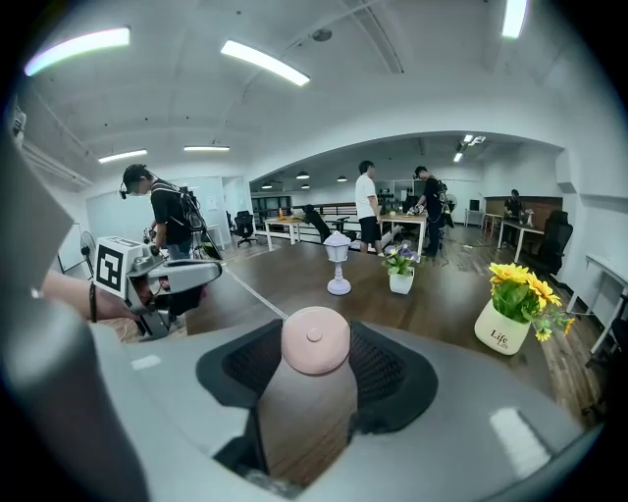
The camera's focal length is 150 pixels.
What's the depth of pixel (345,122) in this frame, in feet?
8
distance camera pixel (221,133)
Report lengths in feet.
11
How far is pixel (404,236) to pixel (343,210), in feet?
6
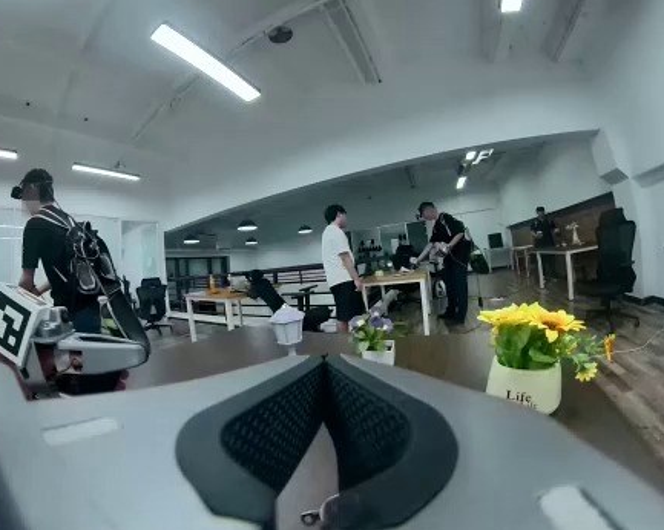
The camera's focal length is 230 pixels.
What's the depth of pixel (201,109) in this frame, in feet?
9
distance camera pixel (305,204)
Report lengths in feet.
17
How far is pixel (509,357) to pixel (339,222), in feet?
7
